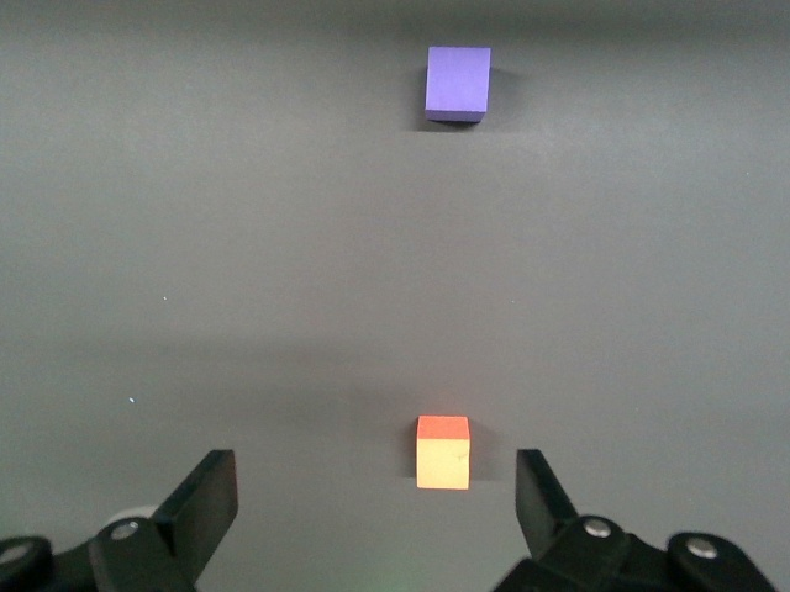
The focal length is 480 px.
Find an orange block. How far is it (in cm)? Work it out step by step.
Location: (443, 454)
Edges: (441, 488), (444, 415)
Size in pixels = √((444 - 441)² + (488 - 415)²) = 73 px
Actual size ≈ 8.5 cm
Depth = focal length · actual size / size in pixels = 480 · 8.5 / 73 = 55.9 cm
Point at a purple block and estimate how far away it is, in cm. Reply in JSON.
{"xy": [459, 83], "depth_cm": 47.0}
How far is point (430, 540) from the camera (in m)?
0.633
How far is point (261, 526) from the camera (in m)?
0.649
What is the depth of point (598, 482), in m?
0.599
